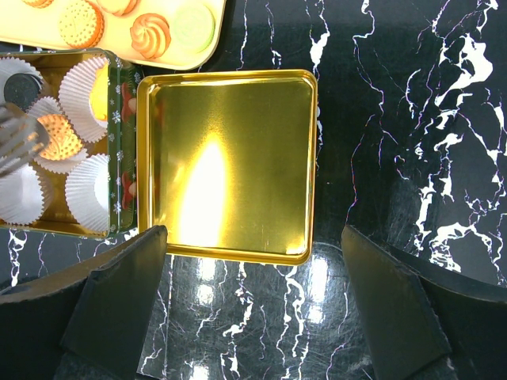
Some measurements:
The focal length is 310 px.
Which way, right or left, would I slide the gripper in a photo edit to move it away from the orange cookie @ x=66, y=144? Right.
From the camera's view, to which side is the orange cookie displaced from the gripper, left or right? Left.
